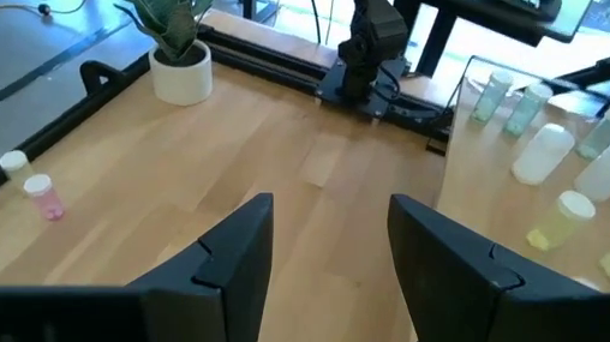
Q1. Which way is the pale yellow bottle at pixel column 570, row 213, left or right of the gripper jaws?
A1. Should be right.

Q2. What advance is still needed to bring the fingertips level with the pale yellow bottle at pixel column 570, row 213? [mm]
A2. Approx. 181 mm.

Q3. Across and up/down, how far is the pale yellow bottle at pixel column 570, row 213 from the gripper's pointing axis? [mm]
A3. It's 214 mm to the right and 100 mm down in the gripper's frame.

